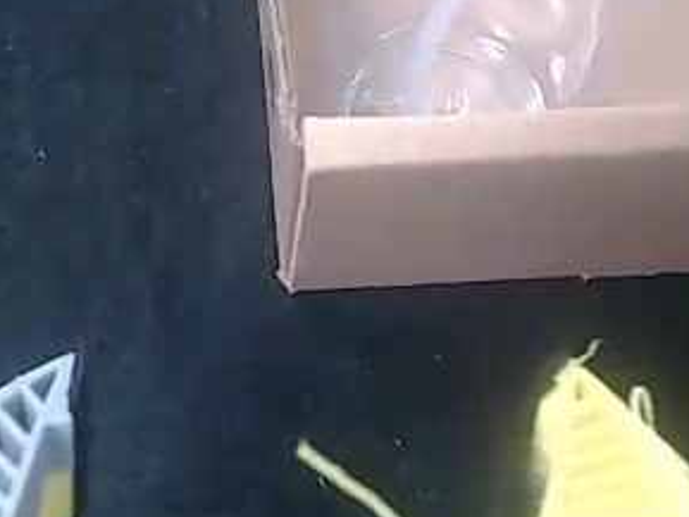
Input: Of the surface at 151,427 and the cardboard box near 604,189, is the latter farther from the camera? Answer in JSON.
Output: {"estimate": false}
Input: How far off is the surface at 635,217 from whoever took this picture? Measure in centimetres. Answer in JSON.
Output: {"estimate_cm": 16.3}
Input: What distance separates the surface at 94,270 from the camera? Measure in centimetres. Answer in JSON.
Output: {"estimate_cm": 18.1}
